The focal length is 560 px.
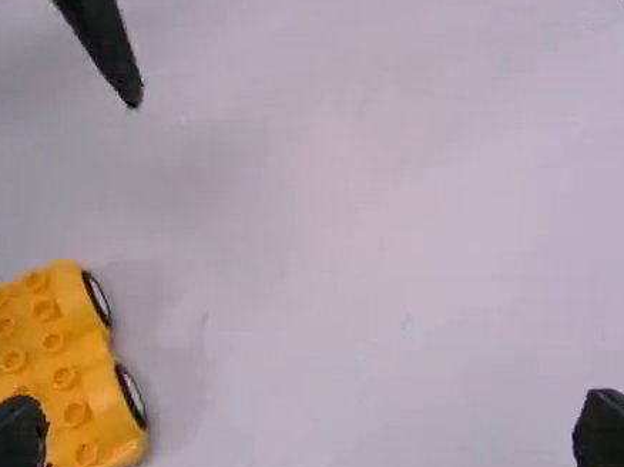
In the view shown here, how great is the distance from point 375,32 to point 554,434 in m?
0.262

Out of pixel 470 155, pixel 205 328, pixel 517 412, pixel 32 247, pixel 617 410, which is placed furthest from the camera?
pixel 470 155

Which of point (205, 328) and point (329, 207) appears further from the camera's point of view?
point (329, 207)

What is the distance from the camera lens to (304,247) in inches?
10.92

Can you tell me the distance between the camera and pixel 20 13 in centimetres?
37.9

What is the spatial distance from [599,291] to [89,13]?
243mm

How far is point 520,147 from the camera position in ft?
1.023

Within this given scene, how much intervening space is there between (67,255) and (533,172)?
0.808 ft

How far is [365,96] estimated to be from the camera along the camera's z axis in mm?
334

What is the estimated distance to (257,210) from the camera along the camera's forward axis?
290 millimetres

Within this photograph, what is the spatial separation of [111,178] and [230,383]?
0.439ft

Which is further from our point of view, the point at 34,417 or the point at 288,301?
the point at 288,301

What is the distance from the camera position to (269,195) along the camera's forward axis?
29.4cm

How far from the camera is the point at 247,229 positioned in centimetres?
28.3

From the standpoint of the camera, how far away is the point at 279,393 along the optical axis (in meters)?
0.239

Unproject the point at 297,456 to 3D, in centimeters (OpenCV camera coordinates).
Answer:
(-0.6, 8.9, 22.5)

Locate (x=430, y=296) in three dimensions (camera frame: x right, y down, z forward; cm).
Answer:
(5.6, 3.0, 26.3)

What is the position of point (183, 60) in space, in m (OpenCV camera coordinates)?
(-0.082, -0.110, 0.352)

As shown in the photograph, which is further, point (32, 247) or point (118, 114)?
point (118, 114)

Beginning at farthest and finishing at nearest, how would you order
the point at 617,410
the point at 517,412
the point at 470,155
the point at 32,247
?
the point at 470,155 > the point at 32,247 > the point at 517,412 > the point at 617,410

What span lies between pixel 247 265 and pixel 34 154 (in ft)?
0.471

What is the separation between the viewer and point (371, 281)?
267mm

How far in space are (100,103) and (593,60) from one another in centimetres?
30.8
